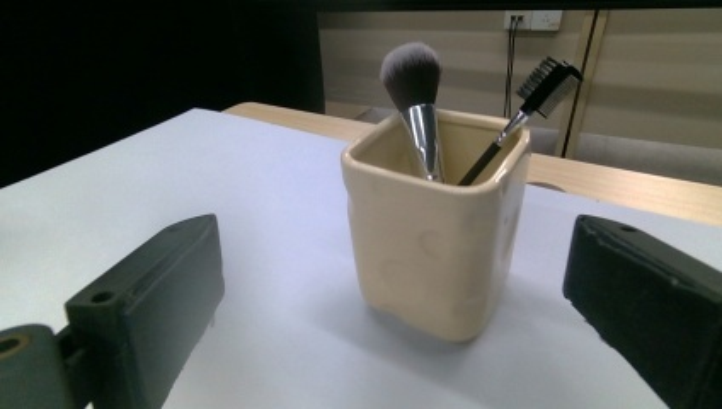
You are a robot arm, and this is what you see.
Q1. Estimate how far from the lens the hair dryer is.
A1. I can't spot any hair dryer.

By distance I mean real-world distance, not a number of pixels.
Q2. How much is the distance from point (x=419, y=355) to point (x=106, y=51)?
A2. around 1205 millimeters

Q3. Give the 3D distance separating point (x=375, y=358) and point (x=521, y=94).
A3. around 165 millimeters

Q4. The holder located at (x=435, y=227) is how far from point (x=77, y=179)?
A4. around 470 millimeters

